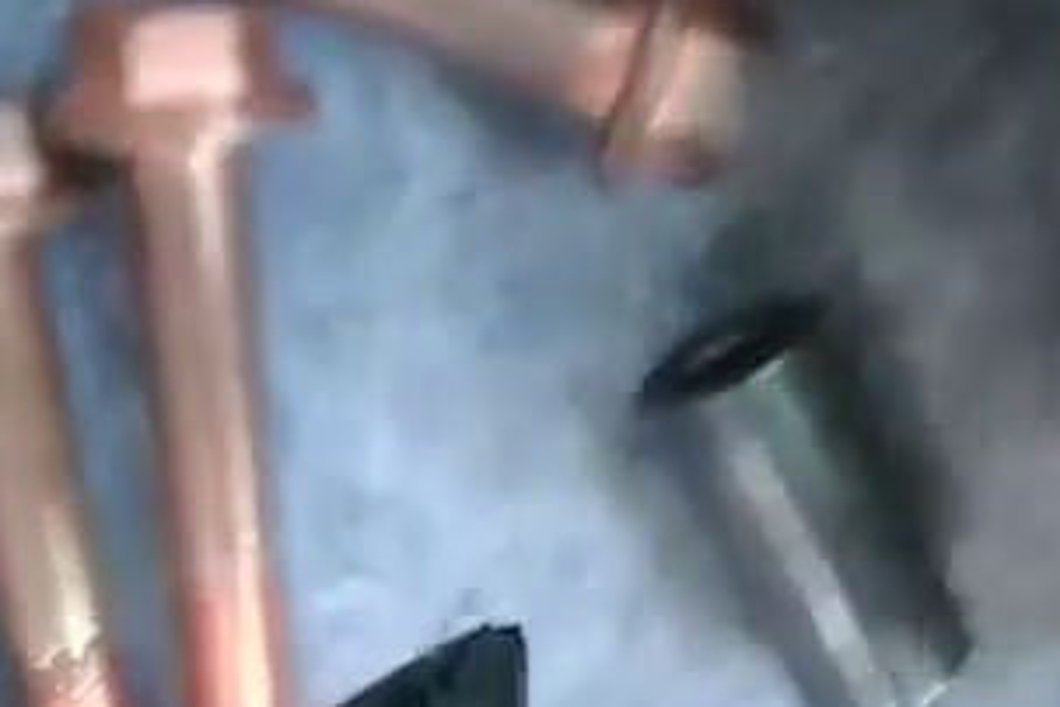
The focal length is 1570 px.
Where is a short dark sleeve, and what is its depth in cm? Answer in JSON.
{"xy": [806, 502], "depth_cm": 14.2}
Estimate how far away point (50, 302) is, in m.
0.133
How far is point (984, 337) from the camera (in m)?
0.148
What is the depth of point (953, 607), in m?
0.153
